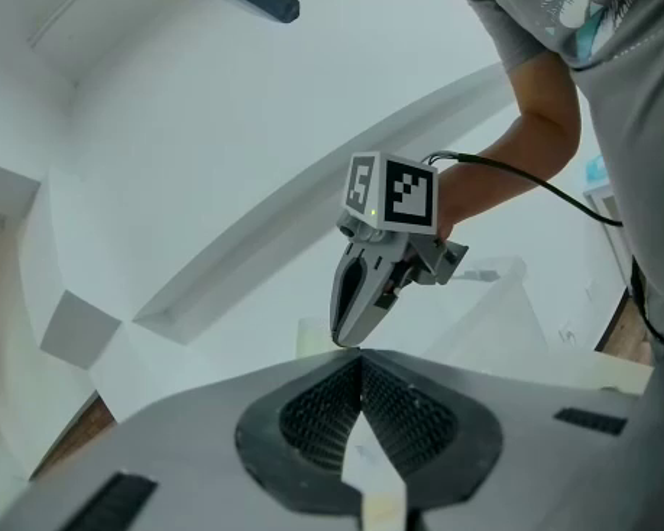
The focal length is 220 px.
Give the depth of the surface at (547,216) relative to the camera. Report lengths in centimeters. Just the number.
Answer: 62.4
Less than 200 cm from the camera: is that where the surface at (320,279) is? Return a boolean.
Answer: true
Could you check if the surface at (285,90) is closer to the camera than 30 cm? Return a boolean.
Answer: false
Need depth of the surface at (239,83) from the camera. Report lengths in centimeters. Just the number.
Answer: 53.3
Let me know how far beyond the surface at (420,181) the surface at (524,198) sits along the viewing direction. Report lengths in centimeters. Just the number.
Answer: 46.1
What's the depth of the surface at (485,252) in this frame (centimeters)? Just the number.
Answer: 65.8
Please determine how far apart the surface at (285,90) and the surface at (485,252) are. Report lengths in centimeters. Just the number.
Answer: 84.4
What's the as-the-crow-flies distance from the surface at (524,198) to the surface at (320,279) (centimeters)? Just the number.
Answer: 83.9
